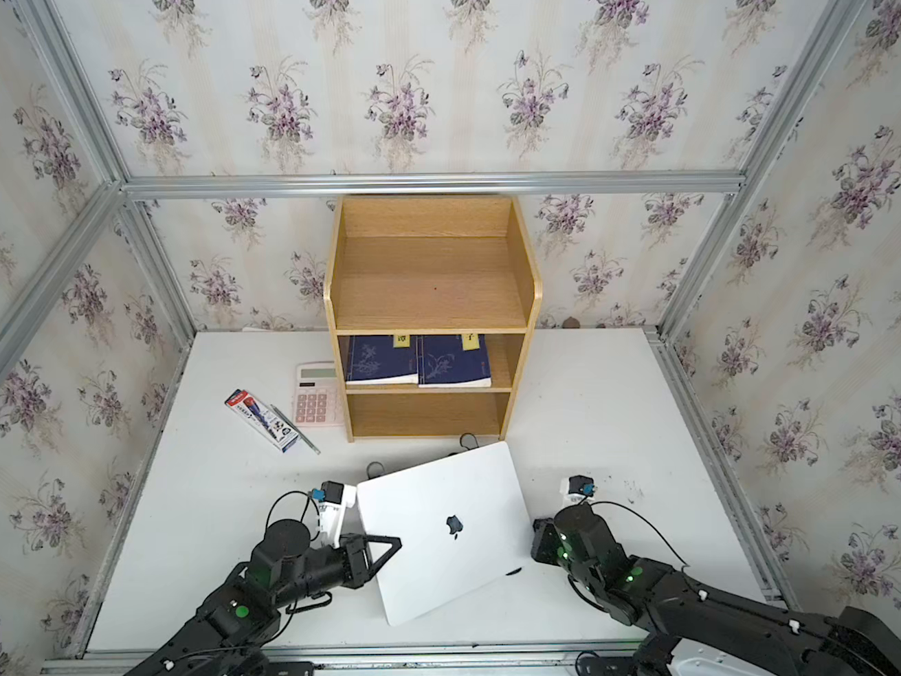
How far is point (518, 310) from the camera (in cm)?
81.5
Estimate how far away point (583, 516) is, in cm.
69.0
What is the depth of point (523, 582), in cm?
85.3
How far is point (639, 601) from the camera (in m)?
0.61
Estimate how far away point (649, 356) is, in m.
1.19
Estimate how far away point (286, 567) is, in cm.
60.6
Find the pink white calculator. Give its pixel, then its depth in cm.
(317, 395), 108.1 cm
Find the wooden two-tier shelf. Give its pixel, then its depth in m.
(431, 311), 0.802 m
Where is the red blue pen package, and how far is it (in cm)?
(272, 428), 103.0 cm
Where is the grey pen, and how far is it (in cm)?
(275, 410), 107.5 cm
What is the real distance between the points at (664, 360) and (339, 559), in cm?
92.3
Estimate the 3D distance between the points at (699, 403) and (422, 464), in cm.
73.7
